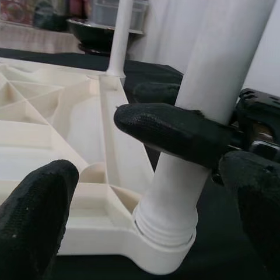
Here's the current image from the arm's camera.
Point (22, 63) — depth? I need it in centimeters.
Looking through the camera, point (22, 63) is about 55.1 centimeters away.
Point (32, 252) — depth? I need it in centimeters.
Looking through the camera, point (32, 252) is about 6.2 centimeters away.
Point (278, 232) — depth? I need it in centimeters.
Looking through the camera, point (278, 232) is about 6.8 centimeters away.
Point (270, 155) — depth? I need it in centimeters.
Looking through the camera, point (270, 155) is about 12.9 centimeters away.
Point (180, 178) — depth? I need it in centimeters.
Looking through the camera, point (180, 178) is about 17.1 centimeters away.
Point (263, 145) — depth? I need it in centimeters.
Looking through the camera, point (263, 145) is about 13.0 centimeters away.
